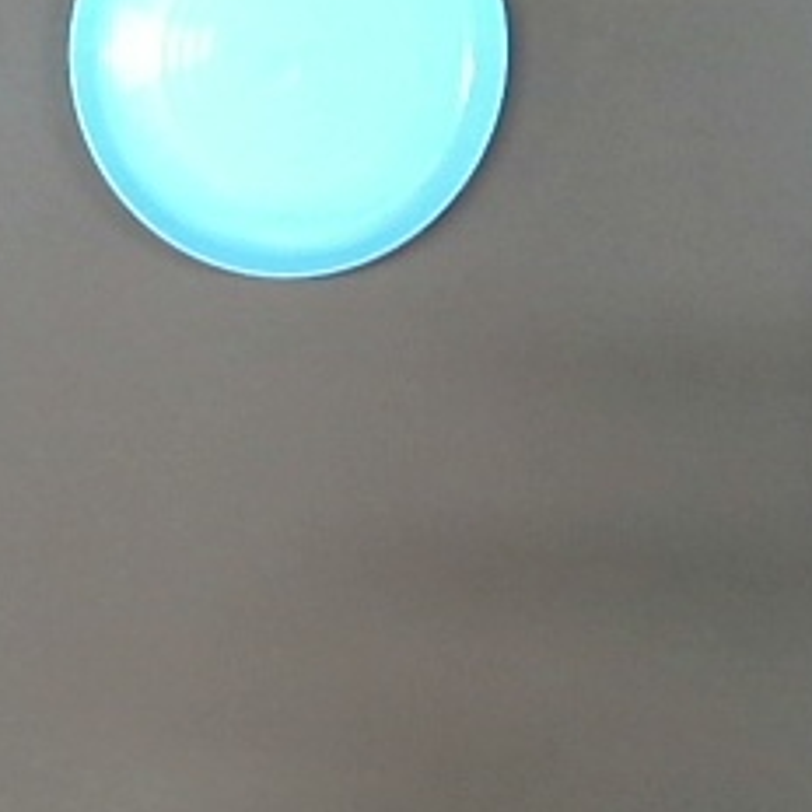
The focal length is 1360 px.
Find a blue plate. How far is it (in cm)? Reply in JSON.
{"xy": [292, 50], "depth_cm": 58.3}
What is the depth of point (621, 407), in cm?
61.6
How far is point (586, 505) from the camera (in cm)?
62.6
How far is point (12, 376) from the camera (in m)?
0.63
